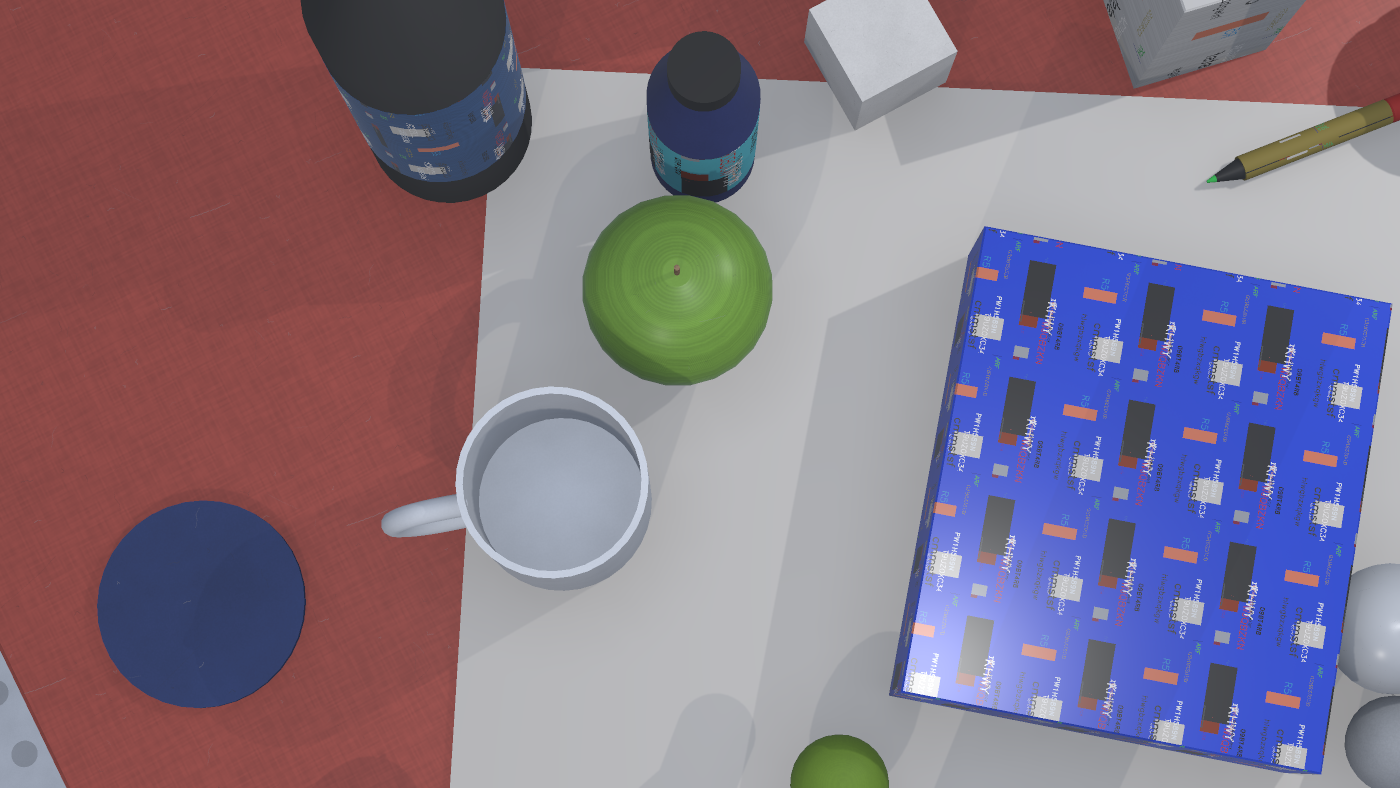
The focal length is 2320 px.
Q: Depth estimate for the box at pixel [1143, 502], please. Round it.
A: 98 cm
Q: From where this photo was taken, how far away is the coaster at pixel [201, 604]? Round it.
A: 104 cm
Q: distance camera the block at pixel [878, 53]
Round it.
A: 103 cm
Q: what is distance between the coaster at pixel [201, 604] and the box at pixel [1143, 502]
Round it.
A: 42 cm
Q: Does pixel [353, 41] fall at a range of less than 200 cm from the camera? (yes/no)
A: yes
